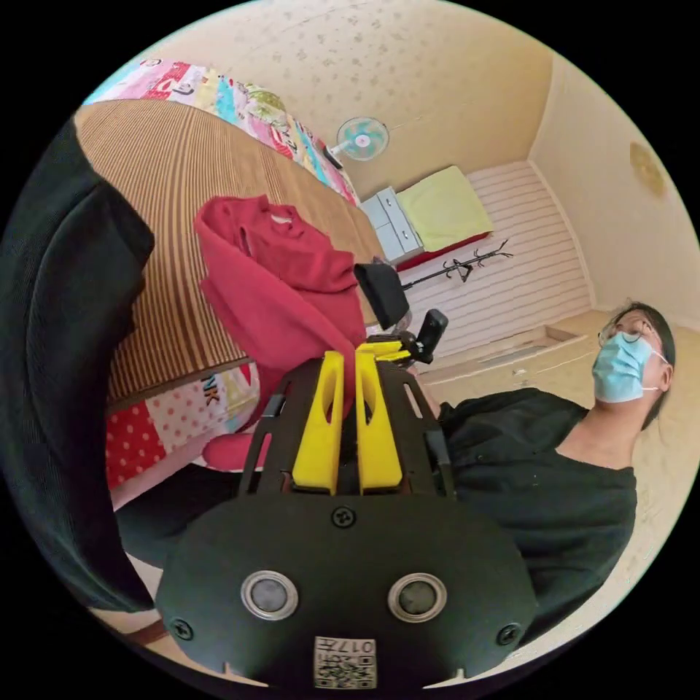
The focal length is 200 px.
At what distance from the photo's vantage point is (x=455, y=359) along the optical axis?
3504 mm

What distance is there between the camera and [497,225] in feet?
8.414

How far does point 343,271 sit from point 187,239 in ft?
1.653

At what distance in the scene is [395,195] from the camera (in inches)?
104.71

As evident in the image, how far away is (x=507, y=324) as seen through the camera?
3.020 meters

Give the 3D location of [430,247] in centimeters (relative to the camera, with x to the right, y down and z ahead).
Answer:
(122.5, -175.5, 286.1)

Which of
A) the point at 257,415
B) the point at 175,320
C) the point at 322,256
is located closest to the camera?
the point at 175,320

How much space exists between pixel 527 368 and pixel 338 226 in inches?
94.02

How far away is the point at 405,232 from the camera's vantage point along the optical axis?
108.75 inches

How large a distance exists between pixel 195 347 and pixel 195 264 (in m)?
0.186

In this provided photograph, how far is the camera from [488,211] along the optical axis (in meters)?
2.554

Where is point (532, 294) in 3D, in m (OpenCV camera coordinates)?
(3.142, -1.099, 2.668)

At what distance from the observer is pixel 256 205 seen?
1.666ft

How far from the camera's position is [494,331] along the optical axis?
3.143 m

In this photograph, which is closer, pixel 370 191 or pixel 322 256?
pixel 322 256

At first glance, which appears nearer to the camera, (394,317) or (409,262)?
(394,317)

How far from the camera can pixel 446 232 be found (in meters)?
2.698

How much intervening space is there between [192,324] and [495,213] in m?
4.302

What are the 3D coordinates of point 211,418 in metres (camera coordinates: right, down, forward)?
(-0.268, 0.116, 0.321)

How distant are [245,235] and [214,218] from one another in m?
0.101

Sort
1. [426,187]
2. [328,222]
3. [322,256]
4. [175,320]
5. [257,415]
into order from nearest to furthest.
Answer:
[175,320], [257,415], [322,256], [328,222], [426,187]

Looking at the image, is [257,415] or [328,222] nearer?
[257,415]

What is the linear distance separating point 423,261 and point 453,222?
0.855 m
